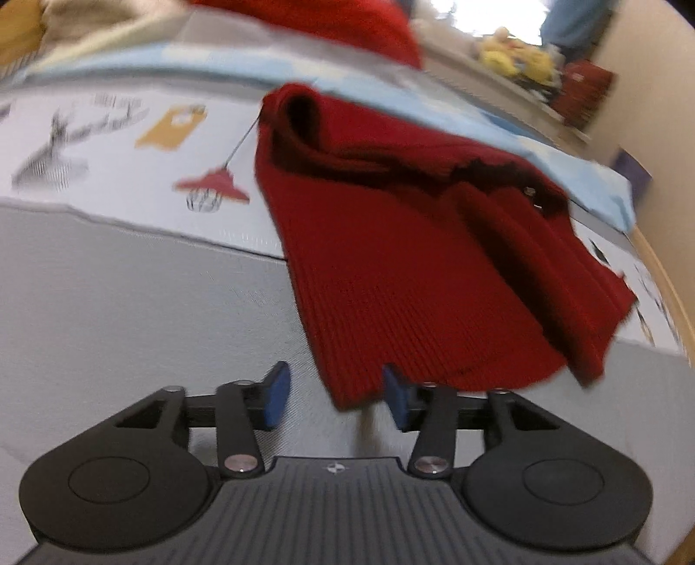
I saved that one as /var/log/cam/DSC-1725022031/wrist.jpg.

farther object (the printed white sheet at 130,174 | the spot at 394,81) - the spot at 394,81
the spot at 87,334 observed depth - 18.0 centimetres
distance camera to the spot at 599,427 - 23.3 centimetres
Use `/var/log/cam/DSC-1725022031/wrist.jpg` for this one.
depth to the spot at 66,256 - 21.1 centimetres
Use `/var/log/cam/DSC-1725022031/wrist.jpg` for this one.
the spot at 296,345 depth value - 22.5 centimetres
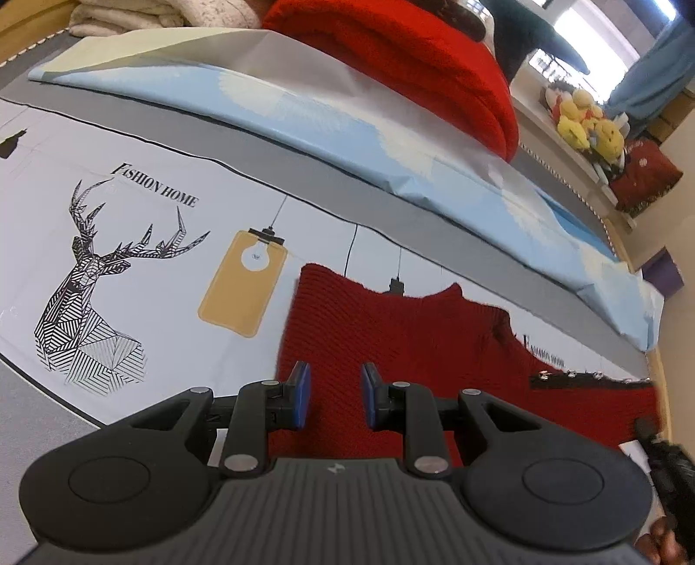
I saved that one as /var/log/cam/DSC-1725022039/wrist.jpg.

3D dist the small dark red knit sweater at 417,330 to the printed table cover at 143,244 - 30.3 centimetres
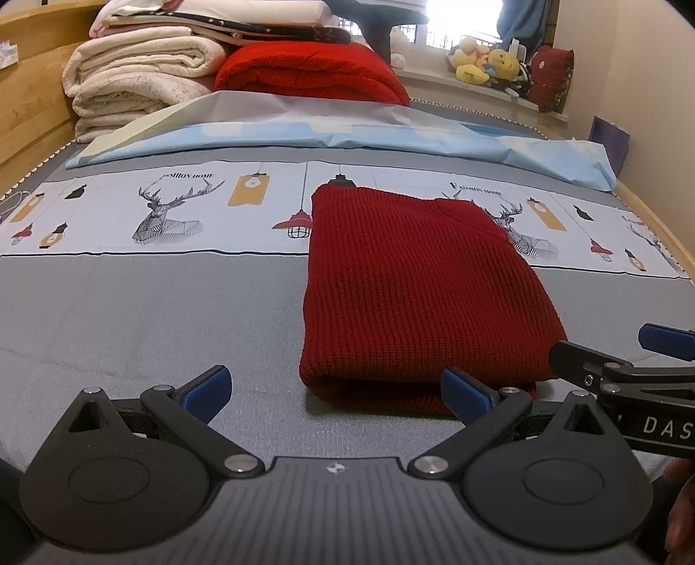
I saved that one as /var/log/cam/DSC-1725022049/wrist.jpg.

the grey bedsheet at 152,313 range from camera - 33.0 centimetres
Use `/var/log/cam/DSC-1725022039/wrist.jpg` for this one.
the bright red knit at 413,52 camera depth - 41.8 centimetres
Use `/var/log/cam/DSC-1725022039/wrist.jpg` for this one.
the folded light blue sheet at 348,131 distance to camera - 48.3 centimetres
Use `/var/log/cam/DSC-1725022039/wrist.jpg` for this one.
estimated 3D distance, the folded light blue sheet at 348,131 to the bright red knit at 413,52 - 18.5 centimetres
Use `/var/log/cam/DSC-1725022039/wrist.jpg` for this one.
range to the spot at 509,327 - 38.8 centimetres
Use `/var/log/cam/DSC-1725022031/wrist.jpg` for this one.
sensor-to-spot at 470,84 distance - 100.1 centimetres
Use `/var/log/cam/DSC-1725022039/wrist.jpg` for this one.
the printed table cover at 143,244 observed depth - 28.0 centimetres
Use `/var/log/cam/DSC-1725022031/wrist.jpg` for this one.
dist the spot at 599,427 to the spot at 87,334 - 47.4 centimetres
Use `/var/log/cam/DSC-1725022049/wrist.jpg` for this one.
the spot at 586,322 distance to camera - 36.1 centimetres
